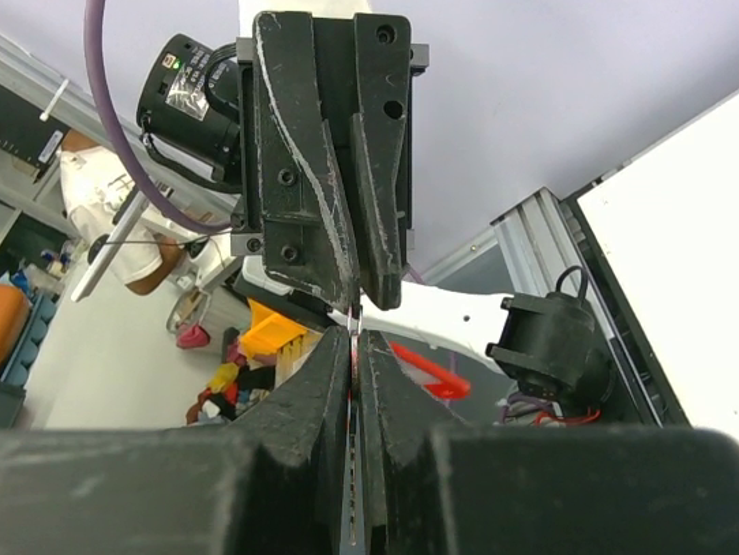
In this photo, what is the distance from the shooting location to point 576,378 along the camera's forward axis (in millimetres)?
458

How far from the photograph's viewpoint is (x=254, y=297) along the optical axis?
23.09 inches

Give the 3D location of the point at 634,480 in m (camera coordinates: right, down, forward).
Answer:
(0.016, 0.012, 0.032)

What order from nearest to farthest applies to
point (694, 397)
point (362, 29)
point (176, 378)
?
1. point (362, 29)
2. point (694, 397)
3. point (176, 378)

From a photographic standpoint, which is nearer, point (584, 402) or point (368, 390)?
point (368, 390)

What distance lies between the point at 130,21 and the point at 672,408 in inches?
25.46

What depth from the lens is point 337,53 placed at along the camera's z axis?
0.203 meters

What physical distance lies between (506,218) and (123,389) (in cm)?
211.6

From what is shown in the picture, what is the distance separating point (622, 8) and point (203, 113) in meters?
0.492

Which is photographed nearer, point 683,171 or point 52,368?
point 683,171

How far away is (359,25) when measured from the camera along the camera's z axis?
20.2 cm

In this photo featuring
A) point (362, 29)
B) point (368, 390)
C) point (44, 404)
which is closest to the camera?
point (368, 390)

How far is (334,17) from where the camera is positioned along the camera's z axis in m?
0.223

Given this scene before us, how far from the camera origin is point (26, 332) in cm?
219.4

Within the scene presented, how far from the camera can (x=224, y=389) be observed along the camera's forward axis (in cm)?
242.0

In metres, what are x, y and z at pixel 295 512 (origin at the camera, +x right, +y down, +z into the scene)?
(-0.007, 0.022, 0.050)

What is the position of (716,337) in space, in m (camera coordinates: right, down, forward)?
(0.320, 0.055, 0.494)

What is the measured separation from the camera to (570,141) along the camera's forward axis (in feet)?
2.222

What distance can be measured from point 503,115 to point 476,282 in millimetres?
232

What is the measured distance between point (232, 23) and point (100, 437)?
1.920 feet

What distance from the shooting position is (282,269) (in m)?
0.208

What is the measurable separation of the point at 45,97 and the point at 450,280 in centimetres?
55.4

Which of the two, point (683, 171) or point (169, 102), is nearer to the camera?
point (169, 102)
